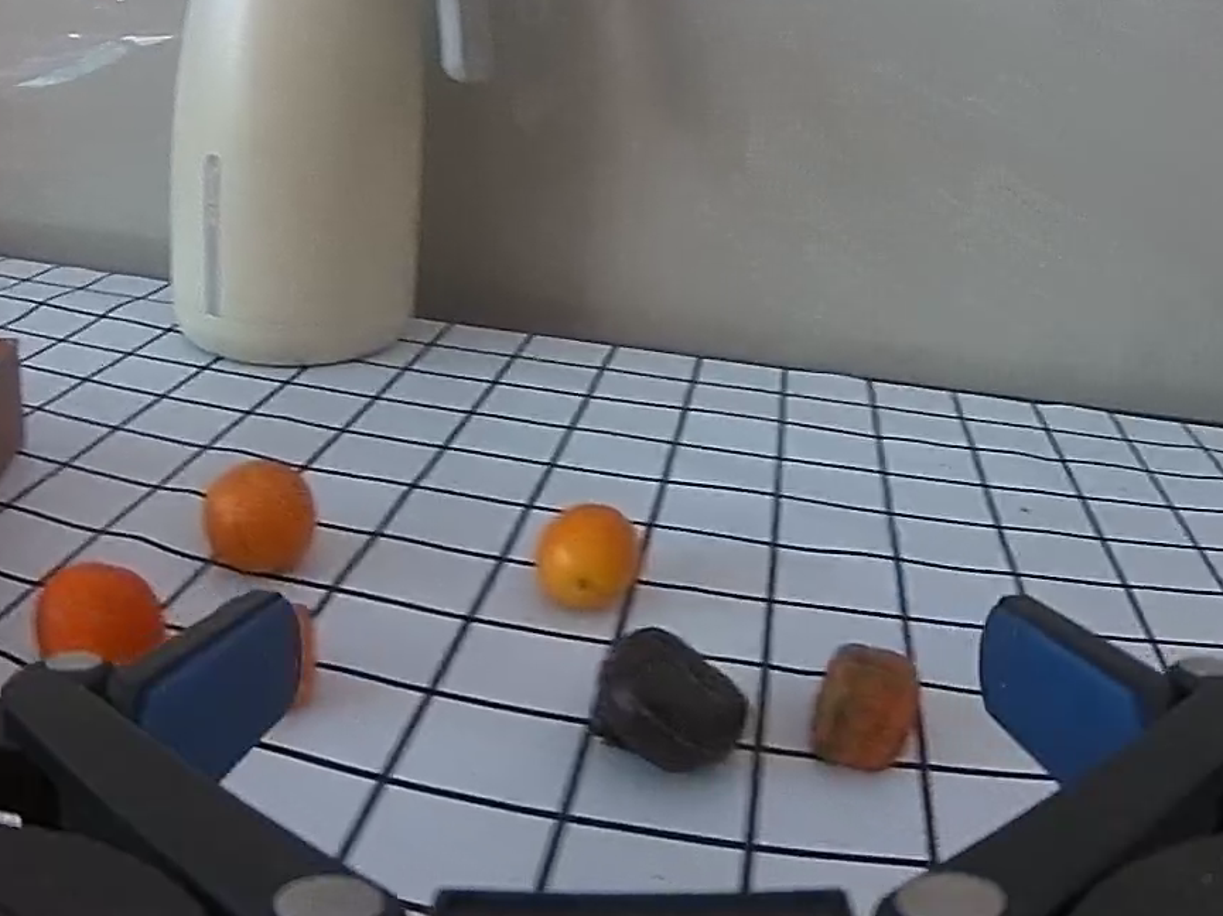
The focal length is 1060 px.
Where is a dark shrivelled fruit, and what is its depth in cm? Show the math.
Position in the image: (665, 704)
Endpoints: (601, 668), (740, 736)
Apparent size = √((740 − 601)² + (736 − 668)²) = 155 px
Physical size ≈ 4.1 cm
Distance = focal length × physical size / apparent size = 1060 × 4.1 / 155 = 28.0 cm
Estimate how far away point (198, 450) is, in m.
0.417
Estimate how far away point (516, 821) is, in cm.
24.4
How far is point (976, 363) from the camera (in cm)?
60.1
